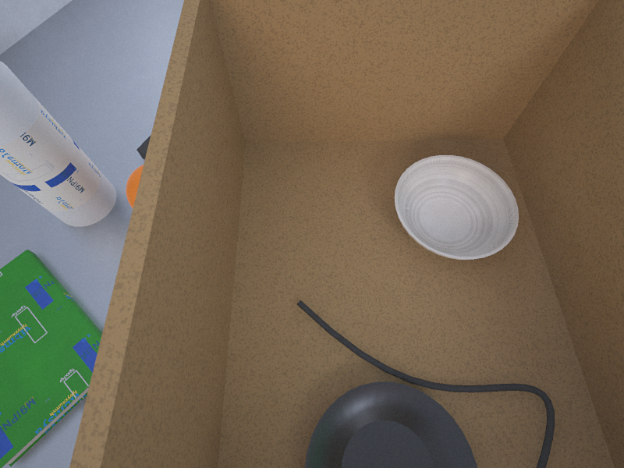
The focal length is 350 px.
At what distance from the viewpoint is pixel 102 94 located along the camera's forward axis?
56.1cm

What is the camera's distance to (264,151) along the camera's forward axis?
50.3 cm

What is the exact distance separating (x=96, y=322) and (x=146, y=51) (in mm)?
464

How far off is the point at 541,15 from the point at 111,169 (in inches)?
21.42

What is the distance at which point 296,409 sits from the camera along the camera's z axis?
1.165 ft

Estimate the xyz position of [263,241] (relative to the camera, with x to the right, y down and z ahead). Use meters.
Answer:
(-0.061, 0.009, 0.440)

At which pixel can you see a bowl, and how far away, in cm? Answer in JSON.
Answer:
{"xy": [456, 207], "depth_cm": 45.5}

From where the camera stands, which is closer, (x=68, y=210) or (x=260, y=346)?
(x=260, y=346)

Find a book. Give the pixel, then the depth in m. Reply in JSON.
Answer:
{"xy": [39, 354], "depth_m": 0.371}

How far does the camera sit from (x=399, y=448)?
336 millimetres

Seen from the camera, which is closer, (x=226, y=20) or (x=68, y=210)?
(x=226, y=20)

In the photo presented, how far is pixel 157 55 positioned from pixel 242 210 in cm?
35.3

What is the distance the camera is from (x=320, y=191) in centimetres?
47.3

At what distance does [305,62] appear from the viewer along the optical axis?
0.394m

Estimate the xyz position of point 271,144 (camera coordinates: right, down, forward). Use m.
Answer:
(-0.058, -0.129, 0.509)

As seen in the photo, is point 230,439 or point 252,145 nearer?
point 230,439

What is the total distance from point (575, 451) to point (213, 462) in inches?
13.45

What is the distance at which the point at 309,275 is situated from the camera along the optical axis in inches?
16.50

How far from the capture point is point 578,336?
374 millimetres
